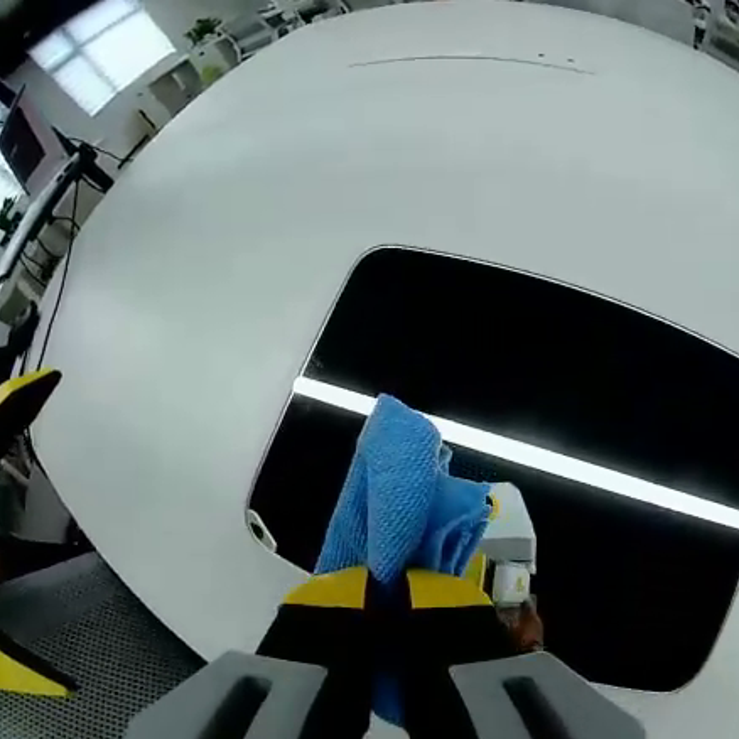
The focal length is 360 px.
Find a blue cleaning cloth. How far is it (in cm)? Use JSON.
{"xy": [405, 515], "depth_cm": 10.0}
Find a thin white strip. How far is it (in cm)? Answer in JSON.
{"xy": [495, 446], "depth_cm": 13.1}
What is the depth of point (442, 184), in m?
0.19
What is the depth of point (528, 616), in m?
0.11
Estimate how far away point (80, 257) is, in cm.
37.1
